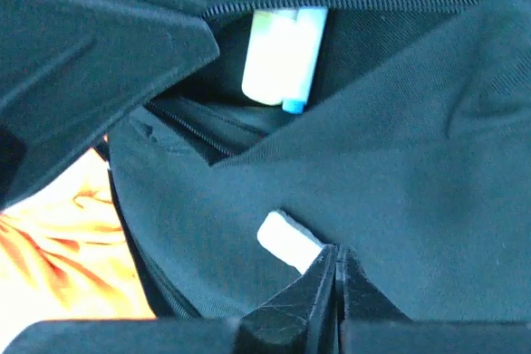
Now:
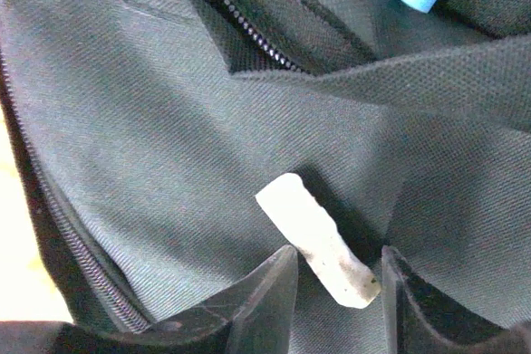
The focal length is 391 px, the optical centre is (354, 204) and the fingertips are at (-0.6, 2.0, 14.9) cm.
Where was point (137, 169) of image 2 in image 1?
[184, 240]
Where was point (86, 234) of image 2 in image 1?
[171, 286]
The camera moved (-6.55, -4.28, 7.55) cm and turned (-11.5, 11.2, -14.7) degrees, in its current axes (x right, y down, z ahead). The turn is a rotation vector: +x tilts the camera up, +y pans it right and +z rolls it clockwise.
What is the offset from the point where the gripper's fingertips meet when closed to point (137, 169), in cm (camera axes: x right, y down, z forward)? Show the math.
Match in image 1: (184, 240)
Lens distortion: small
With the camera's turn undone = (184, 240) rotated by (11.5, -11.2, 14.7) degrees = (87, 100)
Shift in y = 100 - 169 = -69 px
Pixels from centre = 100 - 204 = -104 px
Depth = (focal length * move down - pixels from centre * move ahead) / shift = (391 * (-4.28) - (-104) * 7.55) / (-69) = (-1673.48 - (-785.2)) / (-69) = -888.28 / (-69) = 12.9 cm
Right of the camera = (x - centre x) * depth / focal length = (137 - 354) * 12.9 / 391 = -7.2 cm
Down from the camera = (y - centre y) * depth / focal length = (169 - 204) * 12.9 / 391 = -1.2 cm
Offset = (right, down, depth) - fingertips = (-7.2, -1.2, 12.9) - (-0.6, 2.0, 14.9) = (-6.6, -3.2, -2.0) cm
Between the fingers? no
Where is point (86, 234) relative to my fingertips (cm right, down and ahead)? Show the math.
Match in image 1: (171, 286)
Lens distortion: small
With the camera's turn undone = (171, 286) rotated by (11.5, -11.2, 14.7) degrees = (63, 147)
Shift in y = 147 - 234 = -87 px
Pixels from centre = 147 - 204 = -57 px
Depth = (focal length * move down - pixels from centre * move ahead) / shift = (391 * (-4.28) - (-57) * 7.55) / (-87) = (-1673.48 - (-430.35)) / (-87) = -1243.13 / (-87) = 14.3 cm
Right of the camera = (x - centre x) * depth / focal length = (86 - 354) * 14.3 / 391 = -9.8 cm
Down from the camera = (y - centre y) * depth / focal length = (234 - 204) * 14.3 / 391 = 1.1 cm
Offset = (right, down, depth) - fingertips = (-9.8, 1.1, 14.3) - (-0.6, 2.0, 14.9) = (-9.2, -0.9, -0.6) cm
Between the fingers? no
